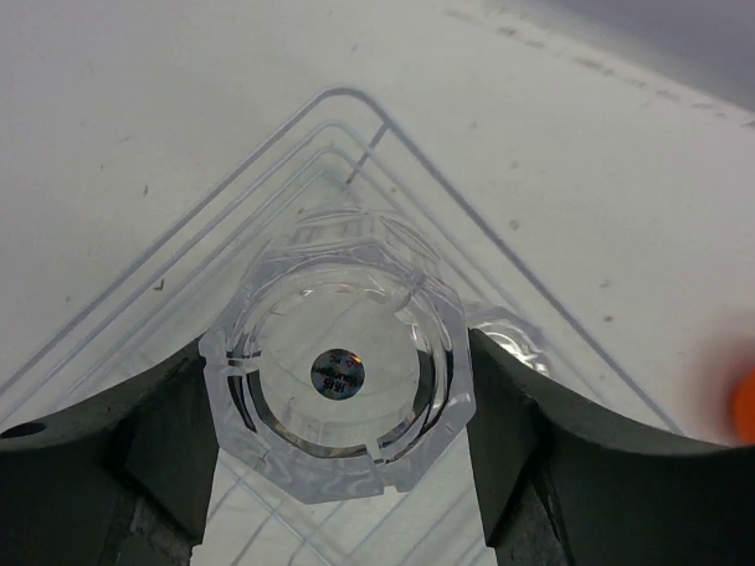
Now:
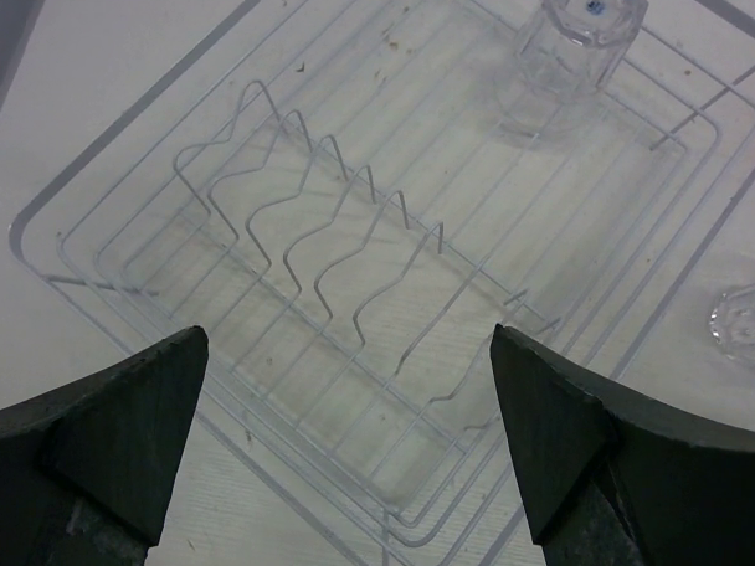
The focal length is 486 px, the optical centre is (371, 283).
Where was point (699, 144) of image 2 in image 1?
hidden
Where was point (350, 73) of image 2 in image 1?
[221, 298]
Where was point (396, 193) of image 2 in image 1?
hidden
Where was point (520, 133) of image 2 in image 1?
hidden
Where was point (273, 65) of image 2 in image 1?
[123, 278]
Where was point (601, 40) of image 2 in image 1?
hidden
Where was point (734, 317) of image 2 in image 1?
out of view
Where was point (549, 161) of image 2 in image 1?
hidden
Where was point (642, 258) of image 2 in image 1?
hidden
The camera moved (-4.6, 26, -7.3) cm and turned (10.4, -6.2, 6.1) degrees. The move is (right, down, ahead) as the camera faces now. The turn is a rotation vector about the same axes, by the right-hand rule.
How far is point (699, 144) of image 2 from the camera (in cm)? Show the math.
In image 1: hidden, so can't triangulate
Estimated depth: about 40.8 cm
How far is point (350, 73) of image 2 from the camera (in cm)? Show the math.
In image 1: (221, 298)
Lens distortion: small
Without the rotation = (221, 298) rotated by (-10.4, 6.2, -6.1) degrees = (281, 399)
Parallax in y = 399 - 73 = 326 px
Pixels from centre = 399 - 283 = 116 px
Depth = (focal length * move down - pixels from centre * move ahead) / parallax = (486 * 26 - 116 * (-7.3)) / 326 = (12636 - (-846.8)) / 326 = 13482.8 / 326 = 41.4 cm
